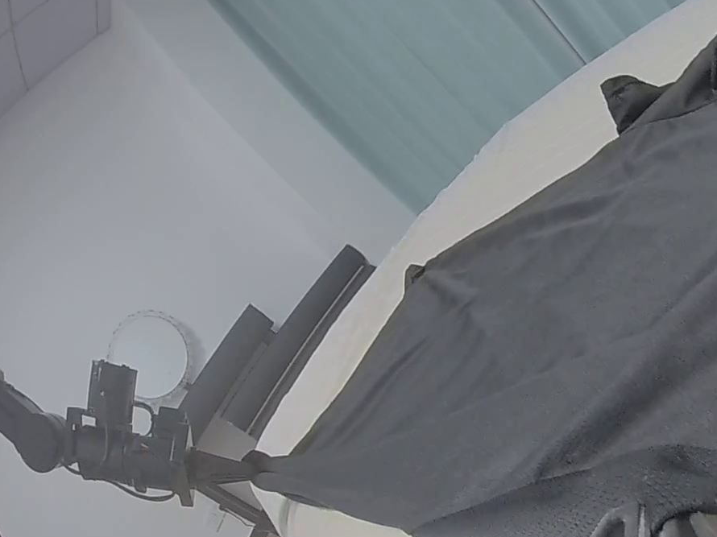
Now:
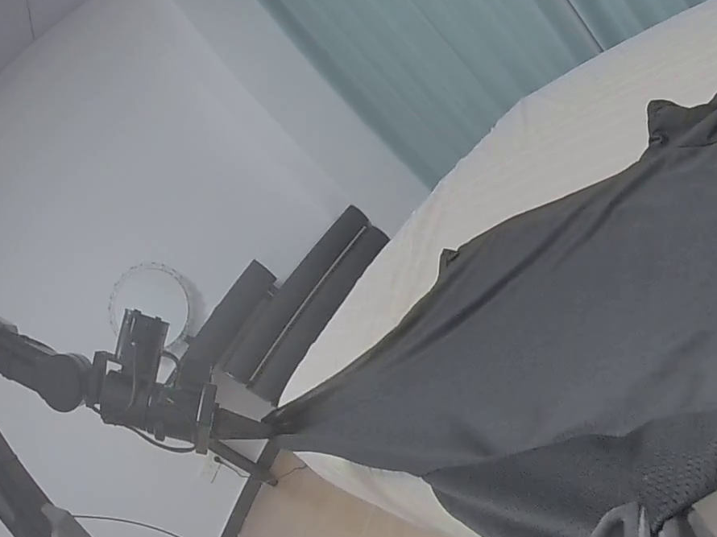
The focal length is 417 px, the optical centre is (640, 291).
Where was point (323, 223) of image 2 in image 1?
[320, 264]
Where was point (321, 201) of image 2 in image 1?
[318, 242]
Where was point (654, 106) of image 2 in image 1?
[616, 85]
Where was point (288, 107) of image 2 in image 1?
[278, 148]
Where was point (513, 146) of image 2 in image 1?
[485, 168]
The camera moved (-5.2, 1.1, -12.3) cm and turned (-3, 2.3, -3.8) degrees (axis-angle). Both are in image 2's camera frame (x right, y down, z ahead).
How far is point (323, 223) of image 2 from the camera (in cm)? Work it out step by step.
Match in image 1: (320, 264)
Lens distortion: too large to triangulate
Estimated depth ≈ 213.6 cm
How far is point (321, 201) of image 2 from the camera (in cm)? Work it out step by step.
Match in image 1: (318, 242)
Lens distortion: too large to triangulate
Estimated depth ≈ 210.9 cm
